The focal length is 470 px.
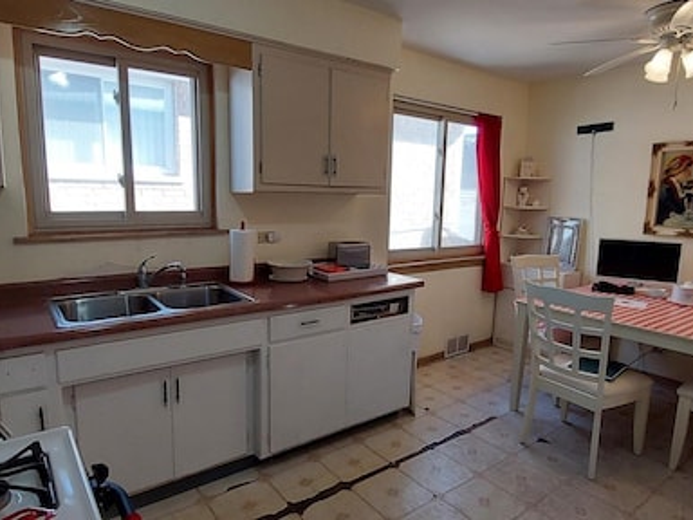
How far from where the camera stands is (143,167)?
2.39m

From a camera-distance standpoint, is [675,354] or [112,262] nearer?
[112,262]

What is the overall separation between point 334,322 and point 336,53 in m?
1.45

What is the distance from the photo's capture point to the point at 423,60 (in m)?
3.40

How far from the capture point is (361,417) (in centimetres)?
258

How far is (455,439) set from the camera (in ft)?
8.61

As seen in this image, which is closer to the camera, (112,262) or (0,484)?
(0,484)

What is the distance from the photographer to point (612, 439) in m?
2.67

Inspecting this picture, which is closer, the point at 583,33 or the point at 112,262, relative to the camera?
the point at 112,262

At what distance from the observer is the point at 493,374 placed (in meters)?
3.59

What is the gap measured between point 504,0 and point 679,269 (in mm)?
2133

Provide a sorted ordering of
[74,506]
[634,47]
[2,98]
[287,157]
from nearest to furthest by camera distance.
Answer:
[74,506] → [2,98] → [287,157] → [634,47]

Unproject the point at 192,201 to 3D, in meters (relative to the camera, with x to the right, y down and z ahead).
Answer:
(-0.83, -0.32, 2.55)

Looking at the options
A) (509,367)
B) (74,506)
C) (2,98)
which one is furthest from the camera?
(509,367)

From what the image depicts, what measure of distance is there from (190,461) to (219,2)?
2.08m

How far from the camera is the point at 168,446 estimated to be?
1.99m

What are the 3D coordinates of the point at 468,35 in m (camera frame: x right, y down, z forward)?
(0.76, -1.41, 2.97)

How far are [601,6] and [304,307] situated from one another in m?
2.17

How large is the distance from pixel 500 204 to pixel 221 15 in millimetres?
2811

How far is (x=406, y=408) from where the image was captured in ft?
9.54

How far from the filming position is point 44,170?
2104 mm

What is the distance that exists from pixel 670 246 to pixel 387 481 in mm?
2385

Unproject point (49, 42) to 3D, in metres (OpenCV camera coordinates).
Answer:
(-1.29, -0.94, 2.04)
